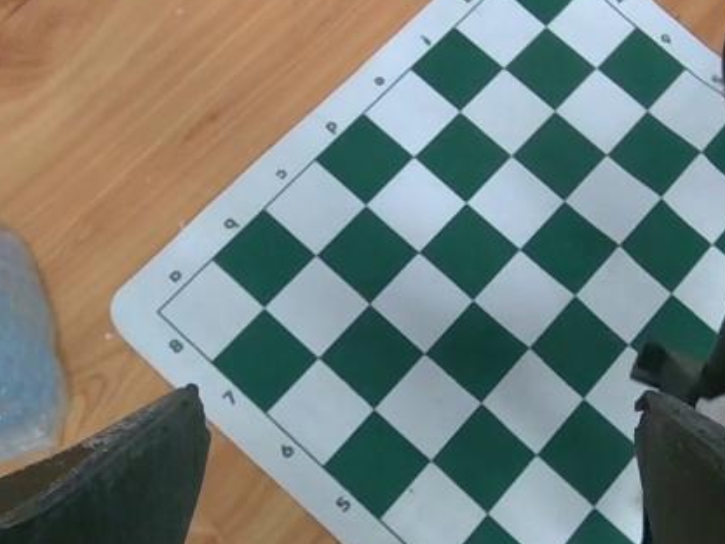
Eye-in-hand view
Identify the one closer to the camera: pixel (647,278) or pixel (136,506).
A) pixel (136,506) B) pixel (647,278)
Answer: A
If I'm looking through this camera, how far away is pixel (39,189)?
A) 40 centimetres B) 67 centimetres C) 113 centimetres D) 24 centimetres
Answer: A
Camera distance of pixel (77,419)?
A) 37 centimetres B) 76 centimetres C) 18 centimetres D) 8 centimetres
Answer: A
What is the distance between the camera and pixel (114,398)?
A) 37 centimetres B) 17 centimetres
Answer: A
Quick one: depth of pixel (332,295)?
A) 38 centimetres B) 19 centimetres
Answer: A
What's the depth of pixel (304,170) in this frame?
A) 40 centimetres B) 84 centimetres
Answer: A
